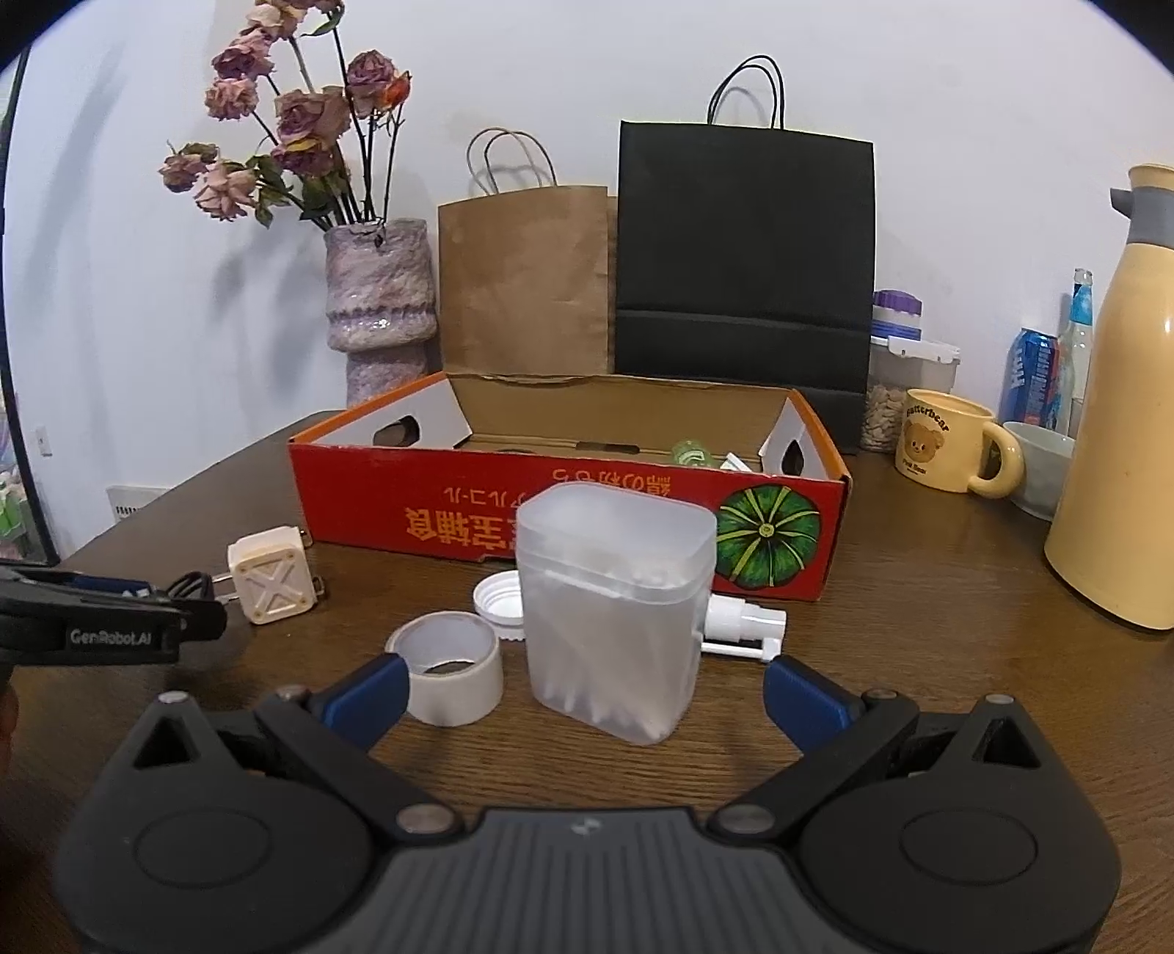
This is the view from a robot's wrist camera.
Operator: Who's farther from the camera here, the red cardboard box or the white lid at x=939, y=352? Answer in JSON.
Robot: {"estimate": "white lid"}
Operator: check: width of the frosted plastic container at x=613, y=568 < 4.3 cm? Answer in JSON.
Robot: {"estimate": false}
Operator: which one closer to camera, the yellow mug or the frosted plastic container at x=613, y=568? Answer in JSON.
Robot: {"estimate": "frosted plastic container"}
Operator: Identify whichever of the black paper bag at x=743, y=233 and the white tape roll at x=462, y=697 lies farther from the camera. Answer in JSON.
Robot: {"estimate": "black paper bag"}
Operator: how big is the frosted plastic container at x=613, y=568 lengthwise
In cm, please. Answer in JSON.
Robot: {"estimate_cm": 8.9}
